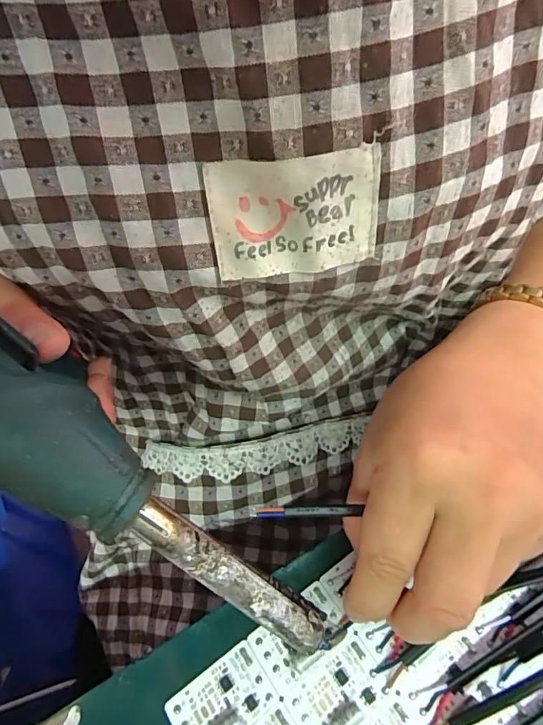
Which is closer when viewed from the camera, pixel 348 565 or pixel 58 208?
pixel 58 208

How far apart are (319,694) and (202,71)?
228mm

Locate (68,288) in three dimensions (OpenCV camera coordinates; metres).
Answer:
(-0.081, -0.029, 0.174)

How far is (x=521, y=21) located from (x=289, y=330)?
0.136m

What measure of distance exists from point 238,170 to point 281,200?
17 mm

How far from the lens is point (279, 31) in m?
0.128

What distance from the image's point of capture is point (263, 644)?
17.9 centimetres

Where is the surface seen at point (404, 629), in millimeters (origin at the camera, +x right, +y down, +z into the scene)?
(49, 98, 158)

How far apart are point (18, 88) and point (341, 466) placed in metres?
0.256

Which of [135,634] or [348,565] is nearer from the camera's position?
[348,565]

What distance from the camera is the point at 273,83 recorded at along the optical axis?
13.4 centimetres

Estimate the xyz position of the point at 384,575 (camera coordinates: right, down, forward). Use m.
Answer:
(0.040, 0.075, 0.152)

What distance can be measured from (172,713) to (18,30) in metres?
0.241

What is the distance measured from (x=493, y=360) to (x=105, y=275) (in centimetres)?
15.8

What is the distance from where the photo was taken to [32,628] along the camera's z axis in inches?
24.73

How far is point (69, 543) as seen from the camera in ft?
3.130

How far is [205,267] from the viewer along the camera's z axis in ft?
0.524

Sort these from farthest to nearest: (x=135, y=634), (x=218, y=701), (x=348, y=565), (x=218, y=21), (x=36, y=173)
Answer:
(x=135, y=634) → (x=348, y=565) → (x=218, y=701) → (x=36, y=173) → (x=218, y=21)

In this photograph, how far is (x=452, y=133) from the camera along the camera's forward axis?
14.9 cm

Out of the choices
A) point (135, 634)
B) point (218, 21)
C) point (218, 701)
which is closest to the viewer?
point (218, 21)

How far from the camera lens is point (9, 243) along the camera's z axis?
16.0 cm

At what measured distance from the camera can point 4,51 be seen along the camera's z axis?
133mm
